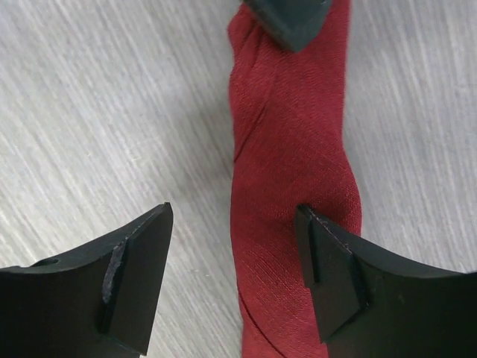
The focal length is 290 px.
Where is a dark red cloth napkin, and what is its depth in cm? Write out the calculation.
Location: (287, 96)
Edge pixels: (233, 180), (353, 178)
Size in pixels = √((353 - 233)² + (180 - 178)²) = 120 px
Real size ≈ 6.0 cm
Distance = focal length · real size / size in pixels = 290 · 6.0 / 120 = 14.5 cm
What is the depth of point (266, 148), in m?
0.14
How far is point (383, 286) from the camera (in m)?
0.06
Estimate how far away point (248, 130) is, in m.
0.14
